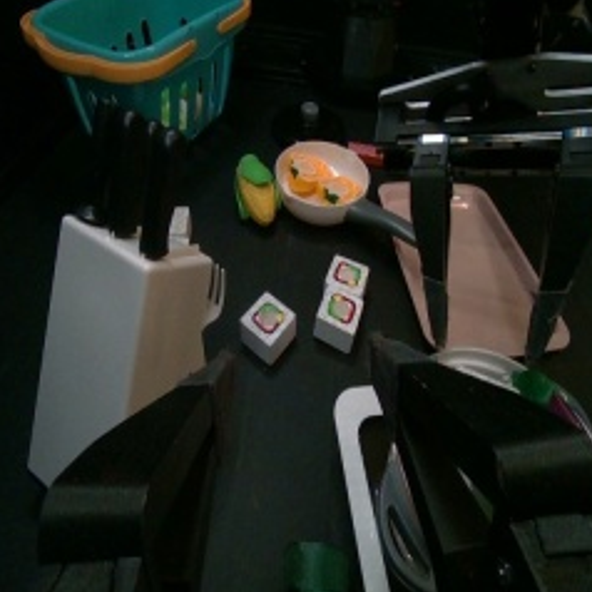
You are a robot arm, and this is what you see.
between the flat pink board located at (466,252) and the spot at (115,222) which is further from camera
The flat pink board located at (466,252).

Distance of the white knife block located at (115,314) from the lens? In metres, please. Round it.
0.23 m.

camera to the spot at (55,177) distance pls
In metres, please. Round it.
0.51 m.

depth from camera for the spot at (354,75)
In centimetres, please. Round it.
71 cm.

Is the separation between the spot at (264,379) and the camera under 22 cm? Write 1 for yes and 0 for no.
0

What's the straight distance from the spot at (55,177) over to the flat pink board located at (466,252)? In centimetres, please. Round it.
54 cm.

